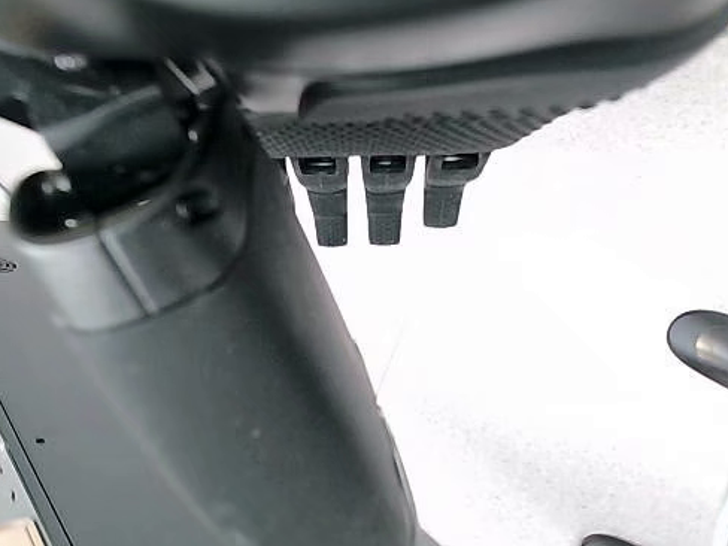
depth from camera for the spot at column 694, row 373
47.7 cm.
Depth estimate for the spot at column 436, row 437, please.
60.7 cm.
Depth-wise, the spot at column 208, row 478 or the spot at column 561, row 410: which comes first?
The spot at column 208, row 478.
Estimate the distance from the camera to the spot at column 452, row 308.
61.1 cm.
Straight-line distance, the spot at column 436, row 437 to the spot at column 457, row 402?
5.9 cm.
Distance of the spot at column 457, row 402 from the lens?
59.7 cm.
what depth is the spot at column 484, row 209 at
59.7 cm.
